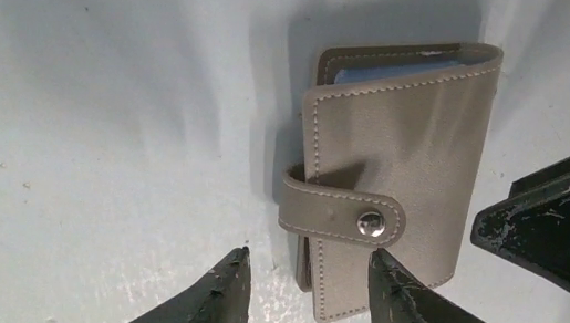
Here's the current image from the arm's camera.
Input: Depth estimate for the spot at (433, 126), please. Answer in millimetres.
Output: 168 millimetres
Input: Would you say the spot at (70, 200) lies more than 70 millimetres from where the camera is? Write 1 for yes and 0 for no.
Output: 1
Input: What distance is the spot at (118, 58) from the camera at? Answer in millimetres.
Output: 140 millimetres
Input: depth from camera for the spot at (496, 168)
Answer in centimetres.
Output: 22 centimetres
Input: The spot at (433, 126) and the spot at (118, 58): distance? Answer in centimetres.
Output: 10 centimetres
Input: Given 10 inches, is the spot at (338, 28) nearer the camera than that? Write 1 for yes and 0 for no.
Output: 1
